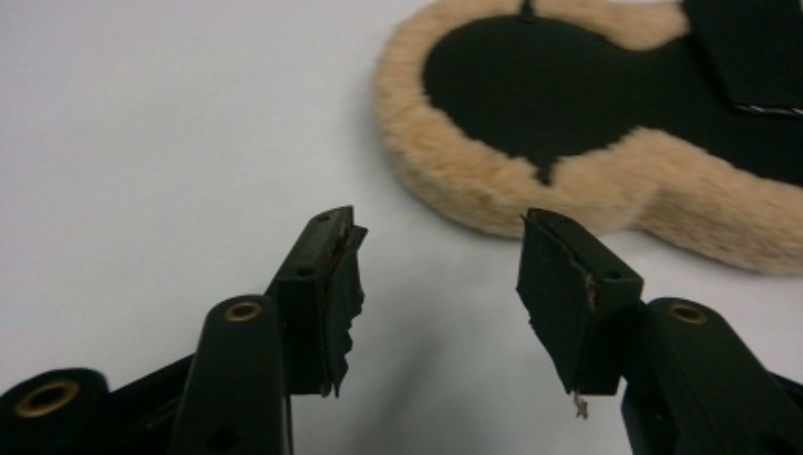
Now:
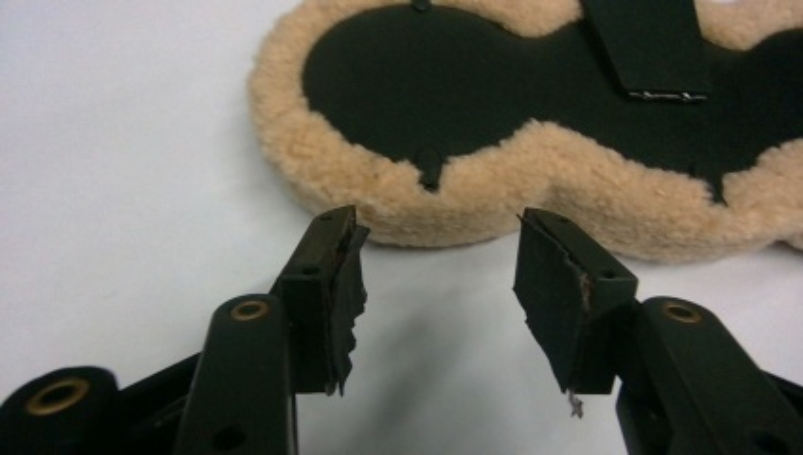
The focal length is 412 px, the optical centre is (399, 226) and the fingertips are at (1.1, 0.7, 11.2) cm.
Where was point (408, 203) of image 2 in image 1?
[524, 195]
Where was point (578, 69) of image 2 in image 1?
[684, 82]
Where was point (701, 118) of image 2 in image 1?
out of view
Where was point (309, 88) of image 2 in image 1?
[431, 87]
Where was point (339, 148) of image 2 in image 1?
[462, 142]
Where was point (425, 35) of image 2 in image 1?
[533, 44]
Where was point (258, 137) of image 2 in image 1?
[383, 129]
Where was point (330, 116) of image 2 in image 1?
[452, 113]
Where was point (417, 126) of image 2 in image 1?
[530, 126]
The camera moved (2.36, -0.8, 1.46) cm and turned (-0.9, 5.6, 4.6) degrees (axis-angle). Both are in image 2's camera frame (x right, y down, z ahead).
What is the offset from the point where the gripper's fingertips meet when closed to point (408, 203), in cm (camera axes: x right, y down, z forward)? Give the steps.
In image 1: (524, 195)
Lens distortion: small
Corrected for the turn = (524, 195) rotated by (0.9, -5.6, -4.6) degrees = (478, 181)
Disparity in x = 478 − 408 = 70 px
Pixels from centre = 478 − 399 = 79 px
Depth = (focal length × move right − pixels from centre × move ahead) / disparity = (412 × 2.36 − 79 × 1.46) / 70 = (972.32 − 115.34) / 70 = 856.98 / 70 = 12.2 cm
Right of the camera = (x − centre x) × depth / focal length = (408 − 399) × 12.2 / 412 = 0.3 cm
Down from the camera = (y − centre y) × depth / focal length = (203 − 226) × 12.2 / 412 = -0.7 cm
Offset = (right, down, depth) − fingertips = (0.3, -0.7, 12.2) − (1.1, 0.7, 11.2) = (-0.8, -1.4, 1.0) cm
If I closed now, would that point be between the fingertips? maybe
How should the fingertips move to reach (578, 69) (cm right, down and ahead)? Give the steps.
In image 1: (684, 82)
Lens distortion: small
Corrected for the turn = (684, 82) rotated by (0.9, -5.6, -4.6) degrees = (618, 64)
Disparity in x = 618 − 578 = 40 px
Pixels from centre = 618 − 399 = 219 px
Depth = (focal length × move right − pixels from centre × move ahead) / disparity = (412 × 2.36 − 219 × 1.46) / 40 = (972.32 − 319.74) / 40 = 652.58 / 40 = 16.3 cm
Right of the camera = (x − centre x) × depth / focal length = (578 − 399) × 16.3 / 412 = 7.1 cm
Down from the camera = (y − centre y) × depth / focal length = (69 − 226) × 16.3 / 412 = -6.2 cm
Offset = (right, down, depth) − fingertips = (7.1, -6.2, 16.3) − (1.1, 0.7, 11.2) = (6.0, -6.9, 5.1) cm
If I closed now, would that point be between the fingertips? no
